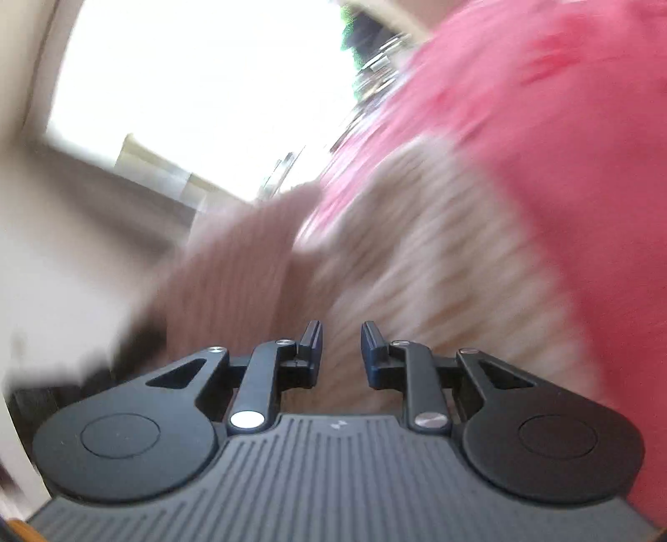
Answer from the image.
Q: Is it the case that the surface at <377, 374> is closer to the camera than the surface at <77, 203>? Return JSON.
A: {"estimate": true}
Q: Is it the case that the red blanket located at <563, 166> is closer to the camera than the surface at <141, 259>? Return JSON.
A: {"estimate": true}
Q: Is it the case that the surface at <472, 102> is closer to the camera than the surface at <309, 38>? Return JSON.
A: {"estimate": true}
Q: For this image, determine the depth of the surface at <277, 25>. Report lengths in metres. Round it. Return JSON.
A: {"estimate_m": 2.5}
